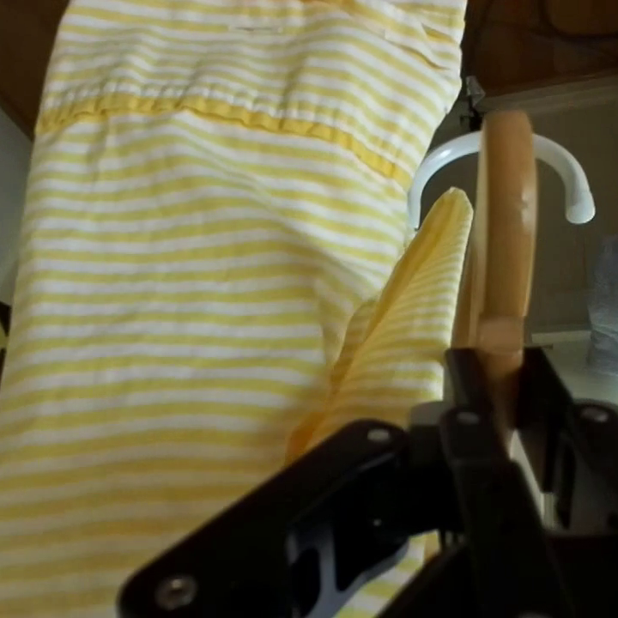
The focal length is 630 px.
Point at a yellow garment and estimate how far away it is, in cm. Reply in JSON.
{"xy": [191, 326], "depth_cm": 18.8}
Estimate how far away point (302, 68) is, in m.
0.229
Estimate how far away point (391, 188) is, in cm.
23.9
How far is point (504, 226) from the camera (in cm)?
14.4
